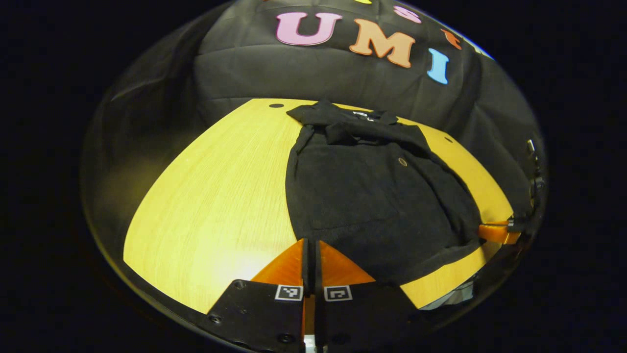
Query: Kindly provide the distance between the black garment at [372, 196] and the point at [189, 177]. Use m. Reply in plain English.
Result: The black garment at [372, 196] and the point at [189, 177] sit about 0.257 m from each other.
Query: At what distance from the camera does the point at [388, 241] appear, in m? Reply in plain English.
Result: The camera sees the point at [388, 241] at a depth of 0.135 m.
Query: If you measured from the camera, would the black garment at [372, 196] or the yellow tabletop at [215, 206] be closer? Reply in plain English.
Result: From the camera's viewpoint, the closer of the black garment at [372, 196] and the yellow tabletop at [215, 206] is the yellow tabletop.
Query: What depth does the camera see the point at [378, 125] at, in m? Reply in plain English.
Result: The point at [378, 125] is at a depth of 0.297 m.
Query: What's the depth to the point at [189, 177], in m? Reply in plain English.
Result: From where the picture was taken, the point at [189, 177] is about 0.175 m away.
Query: Estimate the camera's range to the point at [293, 251]. Use m. Reply in plain English.
Result: Relative to the camera, the point at [293, 251] sits at a depth of 0.109 m.
Query: Say how far the yellow tabletop at [215, 206] is from the point at [397, 158]. Use m. Reply in plain English.
Result: The real-world distance between the yellow tabletop at [215, 206] and the point at [397, 158] is approximately 0.290 m.
